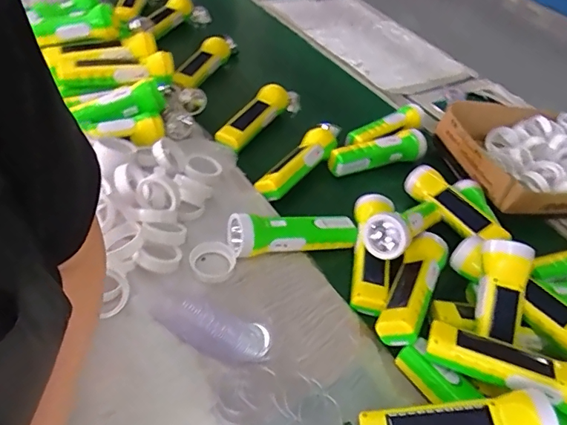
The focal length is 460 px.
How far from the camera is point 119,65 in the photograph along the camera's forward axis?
2.065 ft

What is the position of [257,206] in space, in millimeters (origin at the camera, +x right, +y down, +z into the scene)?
(-35, -8, 616)

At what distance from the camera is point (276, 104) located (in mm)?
714

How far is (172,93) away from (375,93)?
14.51 inches

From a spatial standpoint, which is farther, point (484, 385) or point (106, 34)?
point (106, 34)

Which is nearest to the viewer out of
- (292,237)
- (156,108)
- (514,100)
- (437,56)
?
(292,237)

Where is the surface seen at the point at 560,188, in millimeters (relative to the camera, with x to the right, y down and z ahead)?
(383, -33, 639)

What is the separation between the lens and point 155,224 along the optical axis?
1.718 feet

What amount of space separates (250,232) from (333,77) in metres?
0.490

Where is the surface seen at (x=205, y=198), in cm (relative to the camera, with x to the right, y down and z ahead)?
(-9.7, -1.8, 57.5)

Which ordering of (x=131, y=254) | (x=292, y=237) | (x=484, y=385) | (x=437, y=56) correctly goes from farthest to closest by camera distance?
(x=437, y=56) → (x=292, y=237) → (x=131, y=254) → (x=484, y=385)

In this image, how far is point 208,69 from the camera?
74.4cm

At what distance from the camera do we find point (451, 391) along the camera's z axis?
0.453 metres

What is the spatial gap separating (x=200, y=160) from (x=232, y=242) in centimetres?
14.3

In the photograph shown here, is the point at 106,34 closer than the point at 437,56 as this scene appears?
Yes

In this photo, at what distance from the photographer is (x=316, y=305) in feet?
1.720

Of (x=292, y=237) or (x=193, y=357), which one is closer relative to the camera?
(x=193, y=357)

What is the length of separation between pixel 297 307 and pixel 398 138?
0.318 meters

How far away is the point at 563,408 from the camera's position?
42.2 centimetres

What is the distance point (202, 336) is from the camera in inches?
18.83

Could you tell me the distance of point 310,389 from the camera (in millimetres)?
458

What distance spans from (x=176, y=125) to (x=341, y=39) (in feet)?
1.487

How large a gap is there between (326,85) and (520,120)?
1.234 feet
